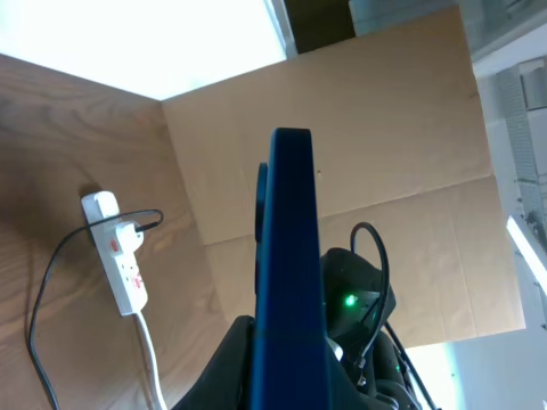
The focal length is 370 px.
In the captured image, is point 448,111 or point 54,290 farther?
point 448,111

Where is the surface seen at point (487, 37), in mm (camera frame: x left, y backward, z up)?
(-1372, -2333, 1080)

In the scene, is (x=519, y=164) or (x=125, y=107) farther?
(x=519, y=164)

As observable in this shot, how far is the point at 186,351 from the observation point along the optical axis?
2.594ft

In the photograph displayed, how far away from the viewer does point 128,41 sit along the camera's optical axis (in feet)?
1.901

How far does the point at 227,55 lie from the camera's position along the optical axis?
2.522ft

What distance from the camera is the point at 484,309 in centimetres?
93.6

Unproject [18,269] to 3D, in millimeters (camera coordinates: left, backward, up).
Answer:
(304, -443, -77)

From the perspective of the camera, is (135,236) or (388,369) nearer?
(388,369)

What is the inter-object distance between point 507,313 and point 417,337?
0.233 metres

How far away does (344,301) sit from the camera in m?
0.293

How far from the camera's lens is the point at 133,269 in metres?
0.629

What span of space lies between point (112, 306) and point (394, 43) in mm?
804

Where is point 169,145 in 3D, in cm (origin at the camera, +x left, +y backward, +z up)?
(27.4, -97.9, 15.8)

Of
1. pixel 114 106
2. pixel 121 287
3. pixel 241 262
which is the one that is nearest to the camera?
pixel 121 287

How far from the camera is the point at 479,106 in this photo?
848 millimetres

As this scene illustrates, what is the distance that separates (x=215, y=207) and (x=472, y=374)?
3.585 metres

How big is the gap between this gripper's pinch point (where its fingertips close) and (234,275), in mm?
963

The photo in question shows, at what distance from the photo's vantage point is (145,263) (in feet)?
2.361

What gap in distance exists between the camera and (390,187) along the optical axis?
91.6 cm

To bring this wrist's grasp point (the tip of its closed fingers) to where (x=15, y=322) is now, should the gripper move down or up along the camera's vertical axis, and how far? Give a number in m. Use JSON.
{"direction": "down", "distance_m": 0.100}

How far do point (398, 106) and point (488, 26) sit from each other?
98.50 inches

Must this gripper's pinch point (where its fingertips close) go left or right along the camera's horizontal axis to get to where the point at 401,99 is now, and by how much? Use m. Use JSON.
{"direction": "right", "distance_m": 0.304}

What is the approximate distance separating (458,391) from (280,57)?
3.840 meters

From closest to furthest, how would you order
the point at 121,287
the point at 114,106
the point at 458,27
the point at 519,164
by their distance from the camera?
the point at 121,287 → the point at 114,106 → the point at 458,27 → the point at 519,164

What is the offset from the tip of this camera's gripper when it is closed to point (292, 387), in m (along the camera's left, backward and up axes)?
(-0.002, 0.034, 0.003)

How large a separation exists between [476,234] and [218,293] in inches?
27.58
